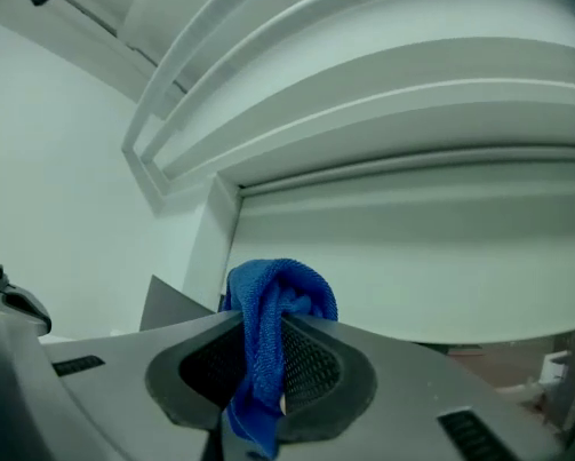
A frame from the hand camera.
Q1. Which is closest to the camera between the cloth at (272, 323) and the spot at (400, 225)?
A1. cloth at (272, 323)

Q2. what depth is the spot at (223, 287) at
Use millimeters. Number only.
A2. 868

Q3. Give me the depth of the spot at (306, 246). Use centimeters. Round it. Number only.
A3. 68

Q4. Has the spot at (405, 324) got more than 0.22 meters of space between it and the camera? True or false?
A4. true

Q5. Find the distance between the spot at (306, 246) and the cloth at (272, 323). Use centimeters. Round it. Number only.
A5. 59

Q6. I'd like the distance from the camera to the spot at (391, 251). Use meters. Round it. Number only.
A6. 0.52

